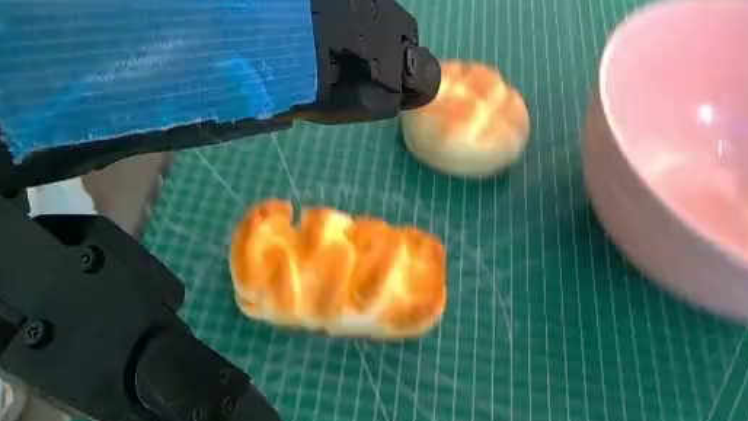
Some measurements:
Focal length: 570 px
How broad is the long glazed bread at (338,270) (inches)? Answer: ~2.4 in
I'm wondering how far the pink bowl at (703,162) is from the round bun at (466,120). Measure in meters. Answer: ~0.151 m
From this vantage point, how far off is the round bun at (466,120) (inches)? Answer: ~12.9 in
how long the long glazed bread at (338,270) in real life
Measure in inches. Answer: ~4.2 in
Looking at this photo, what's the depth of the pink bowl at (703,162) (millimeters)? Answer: ~342 mm
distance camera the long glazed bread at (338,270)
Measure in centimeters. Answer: ~27.1 cm
